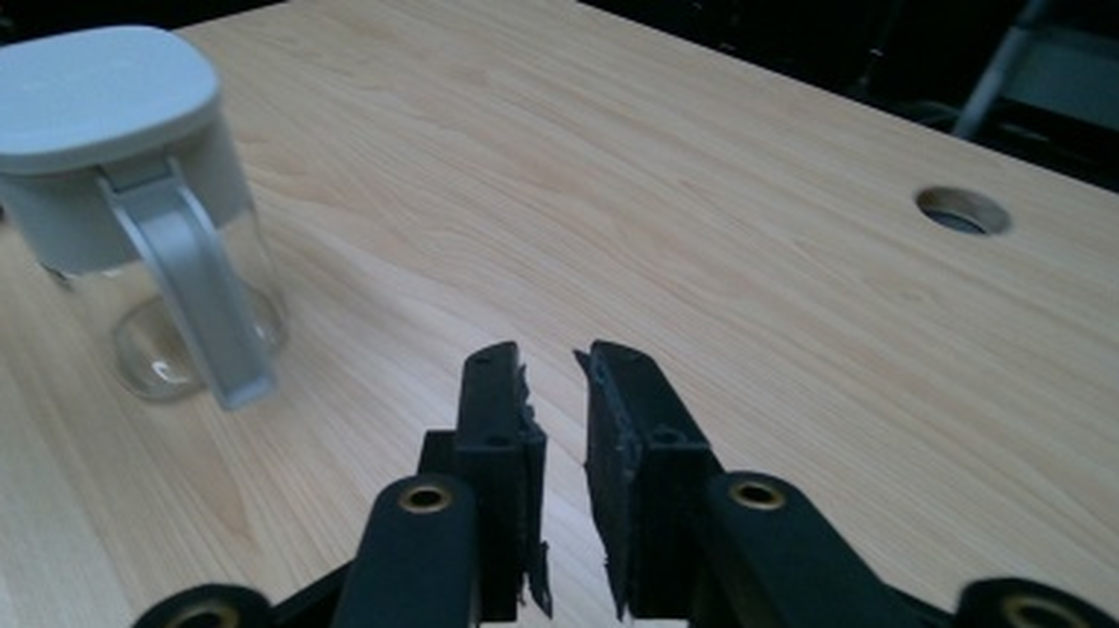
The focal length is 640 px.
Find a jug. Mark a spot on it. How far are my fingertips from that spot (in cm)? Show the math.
Where the fingertips would meet: pixel (551, 387), depth ≈ 11.2 cm
Jug: pixel (83, 118), depth ≈ 17.9 cm
Forward = object depth - fingertip depth = 17.9 - 11.2 = 6.7 cm
Right of the fingertips ≈ -12.7 cm
Down from the fingertips ≈ -7.2 cm
Total distance = sqrt(forward^2 + right^2 + down^2) = sqrt(6.7^2 + (-12.7)^2 + (-7.2)^2) = 16.1 cm
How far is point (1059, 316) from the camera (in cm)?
30.1
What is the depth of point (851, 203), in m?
0.37
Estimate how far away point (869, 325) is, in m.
0.29
